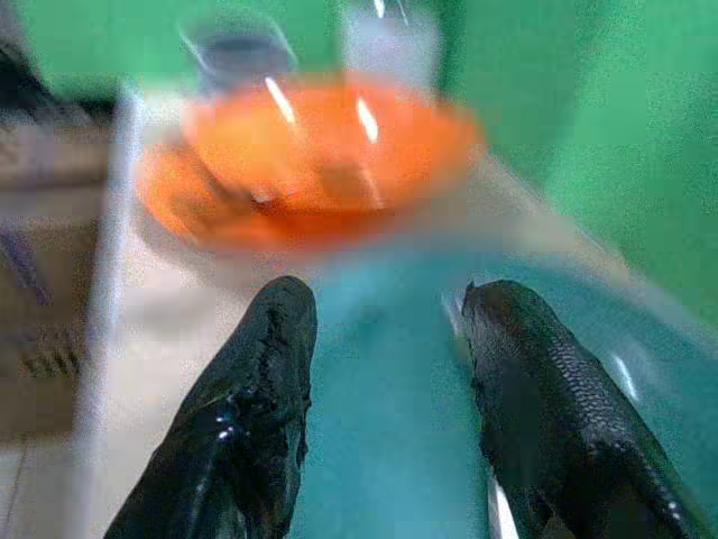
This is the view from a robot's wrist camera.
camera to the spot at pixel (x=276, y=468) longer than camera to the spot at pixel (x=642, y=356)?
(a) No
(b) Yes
(a)
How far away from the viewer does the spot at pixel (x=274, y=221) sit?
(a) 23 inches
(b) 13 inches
(b)
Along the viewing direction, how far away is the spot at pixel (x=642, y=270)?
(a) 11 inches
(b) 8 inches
(a)
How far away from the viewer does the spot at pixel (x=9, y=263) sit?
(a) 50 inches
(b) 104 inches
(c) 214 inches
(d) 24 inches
(d)
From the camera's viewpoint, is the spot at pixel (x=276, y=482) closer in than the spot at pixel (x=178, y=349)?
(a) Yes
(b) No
(a)
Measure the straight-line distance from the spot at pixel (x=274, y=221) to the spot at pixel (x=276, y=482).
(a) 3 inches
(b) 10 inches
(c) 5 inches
(b)
